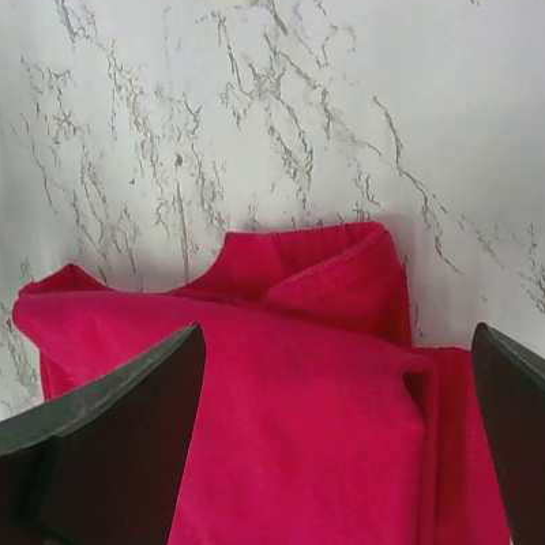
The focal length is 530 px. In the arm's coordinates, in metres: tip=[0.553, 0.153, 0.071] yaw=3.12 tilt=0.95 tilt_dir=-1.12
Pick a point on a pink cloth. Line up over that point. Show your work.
Pink cloth: at (341, 473)
Spot straight below the gripper: (411, 318)
Error right in the image ≈ -0.015 m
Error up in the image ≈ -0.052 m
Image right, in the arm's axes = (cos(yaw), sin(yaw)) = (cos(3.12), sin(3.12)) = (-1.000, 0.022)
Image up, in the arm's axes = (-sin(yaw), cos(yaw)) = (-0.022, -1.000)
Move = error right × image right + error up × image up = -0.015 × (-1.000, 0.022) + (-0.052) × (-0.022, -1.000) = (0.016, 0.052) m
Goal = tip + move = (0.553, 0.153) + (0.016, 0.052) = (0.569, 0.205) m
Distance to move = √(0.016² + 0.052²) = 0.054 m
Lined up to begin with (within 0.02 m)? 0.054 ≥ 0.02, so no
